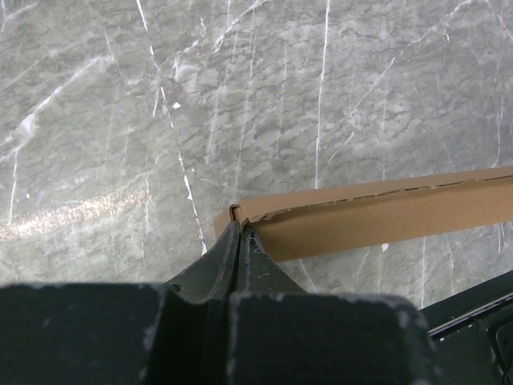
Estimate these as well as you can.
Prompt: Fingertips to the box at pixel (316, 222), what's the distance?
Response: Estimated at 0.040 m.

